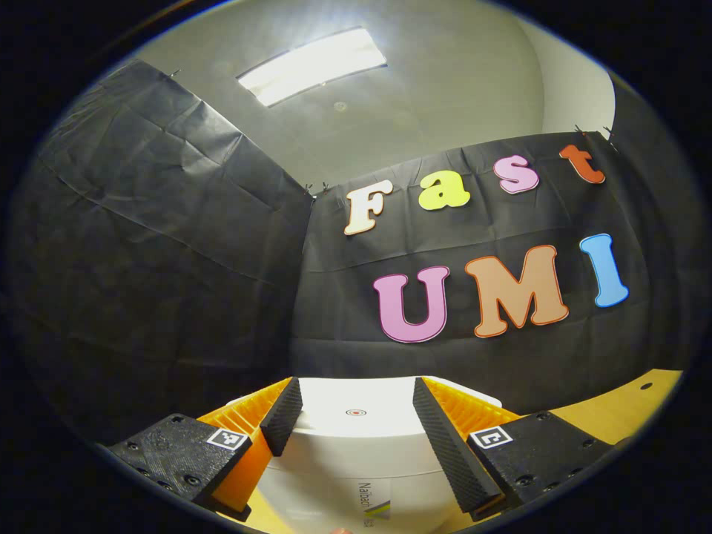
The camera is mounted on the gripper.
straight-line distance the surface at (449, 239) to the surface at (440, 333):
38.1 cm.
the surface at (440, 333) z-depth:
71.4 cm.
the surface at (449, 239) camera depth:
80.4 cm.
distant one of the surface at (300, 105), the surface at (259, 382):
The surface at (300, 105).
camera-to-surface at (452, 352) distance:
66.9 cm.
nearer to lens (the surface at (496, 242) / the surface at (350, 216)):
The surface at (496, 242).
